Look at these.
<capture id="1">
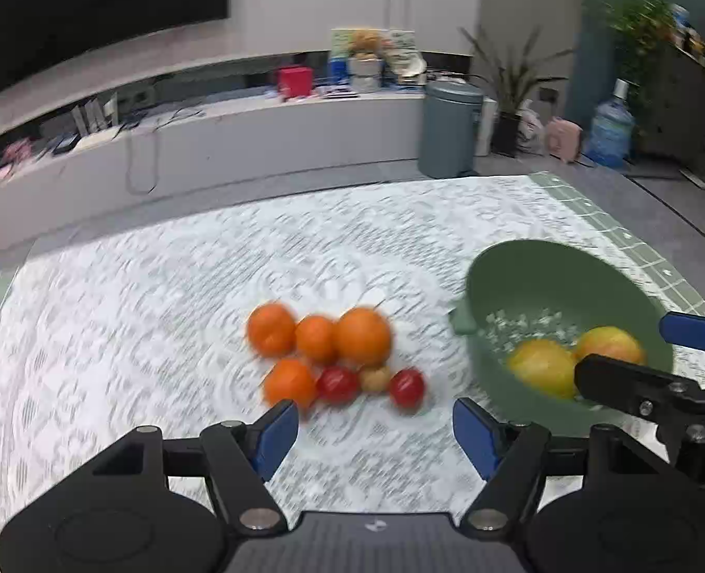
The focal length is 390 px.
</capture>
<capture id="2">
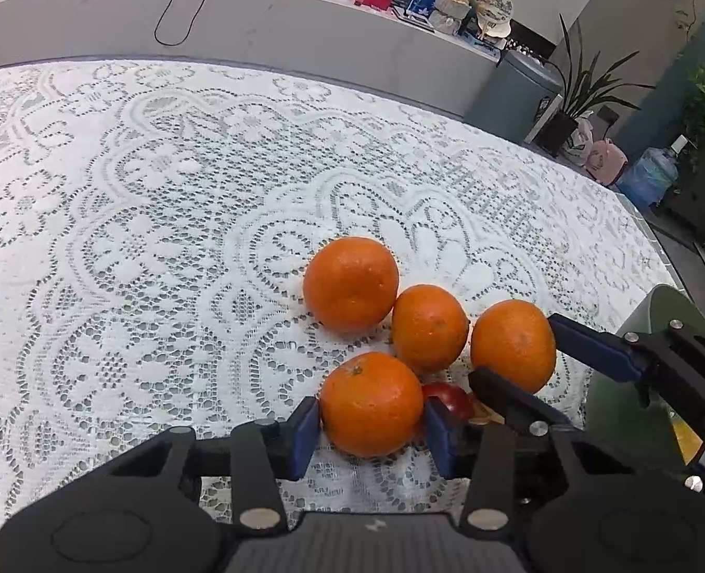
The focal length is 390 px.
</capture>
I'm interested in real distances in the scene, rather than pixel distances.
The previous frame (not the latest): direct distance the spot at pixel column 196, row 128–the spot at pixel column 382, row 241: 4 feet
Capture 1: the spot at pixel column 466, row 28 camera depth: 5 feet
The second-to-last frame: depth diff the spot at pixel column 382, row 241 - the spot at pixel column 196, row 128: -3 feet
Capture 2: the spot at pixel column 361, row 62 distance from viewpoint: 4 feet
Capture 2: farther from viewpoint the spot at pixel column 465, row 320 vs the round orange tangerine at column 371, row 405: the spot at pixel column 465, row 320
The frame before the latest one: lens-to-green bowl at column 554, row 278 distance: 1 foot
